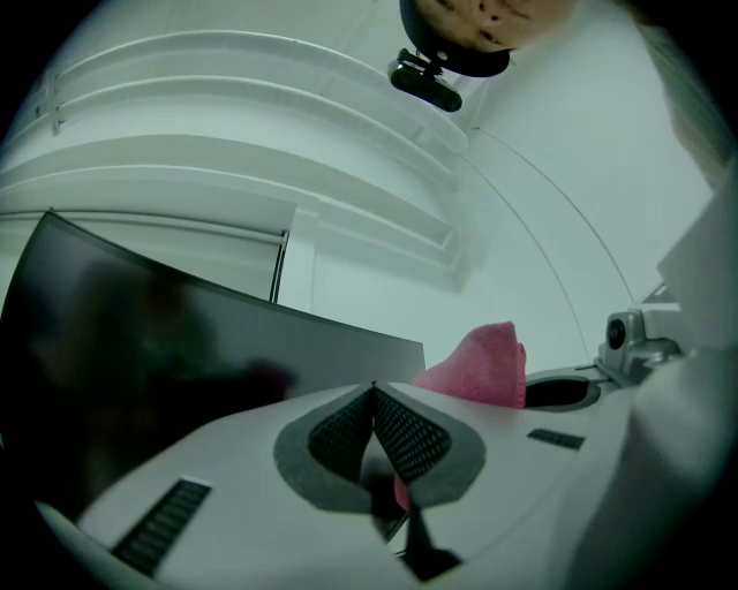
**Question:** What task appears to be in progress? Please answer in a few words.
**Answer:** Handling a piece of fabric

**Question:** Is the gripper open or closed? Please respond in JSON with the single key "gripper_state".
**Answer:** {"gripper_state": "closed"}

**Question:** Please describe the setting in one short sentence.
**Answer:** The setting is an indoor space with pale walls and a large dark panel resembling a screen.

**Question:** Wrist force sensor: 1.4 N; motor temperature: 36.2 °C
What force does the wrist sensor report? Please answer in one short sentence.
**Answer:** The wrist force sensor reports 1.4 N.

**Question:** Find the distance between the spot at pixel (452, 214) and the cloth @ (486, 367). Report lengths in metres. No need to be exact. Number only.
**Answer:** 1.30

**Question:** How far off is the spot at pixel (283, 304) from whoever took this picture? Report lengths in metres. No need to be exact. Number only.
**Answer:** 0.44

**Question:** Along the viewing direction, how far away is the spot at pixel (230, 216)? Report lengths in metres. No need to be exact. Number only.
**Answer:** 0.58

